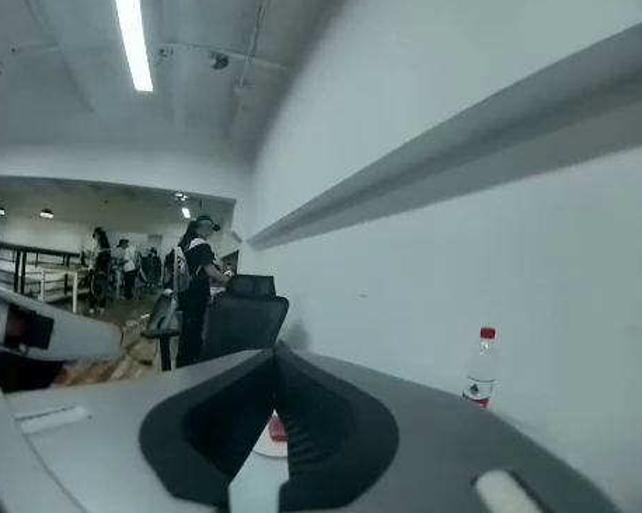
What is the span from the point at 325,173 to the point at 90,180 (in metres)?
3.38

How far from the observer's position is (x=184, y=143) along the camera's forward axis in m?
2.52

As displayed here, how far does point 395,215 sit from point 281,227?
4.047 ft

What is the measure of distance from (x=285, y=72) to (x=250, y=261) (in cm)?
241.9

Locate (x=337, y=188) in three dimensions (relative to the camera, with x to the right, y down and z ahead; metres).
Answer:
(0.083, -0.326, 1.006)

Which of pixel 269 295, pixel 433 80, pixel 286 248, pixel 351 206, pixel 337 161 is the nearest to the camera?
pixel 433 80

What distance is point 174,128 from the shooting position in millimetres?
2433

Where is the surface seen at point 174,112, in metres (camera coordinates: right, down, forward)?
(-1.958, -2.041, 2.149)

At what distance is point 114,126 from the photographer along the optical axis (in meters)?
1.94

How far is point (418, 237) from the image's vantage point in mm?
764

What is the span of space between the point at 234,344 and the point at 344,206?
3.389ft

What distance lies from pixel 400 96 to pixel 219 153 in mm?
3014

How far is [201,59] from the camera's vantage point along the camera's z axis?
1504 millimetres

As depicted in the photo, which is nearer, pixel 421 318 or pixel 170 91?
pixel 421 318

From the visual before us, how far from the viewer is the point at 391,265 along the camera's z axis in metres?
0.86

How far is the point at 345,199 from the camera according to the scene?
1156 mm

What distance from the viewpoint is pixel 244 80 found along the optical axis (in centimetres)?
171.2

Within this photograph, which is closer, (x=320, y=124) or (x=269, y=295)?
(x=320, y=124)

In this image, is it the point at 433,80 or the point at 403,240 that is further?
the point at 403,240

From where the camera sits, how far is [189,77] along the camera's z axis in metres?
1.72

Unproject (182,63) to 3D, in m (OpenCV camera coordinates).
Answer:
(-1.407, -2.155, 1.501)

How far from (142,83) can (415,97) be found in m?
2.47

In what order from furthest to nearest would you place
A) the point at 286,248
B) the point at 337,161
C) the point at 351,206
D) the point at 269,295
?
the point at 286,248 > the point at 269,295 > the point at 351,206 > the point at 337,161
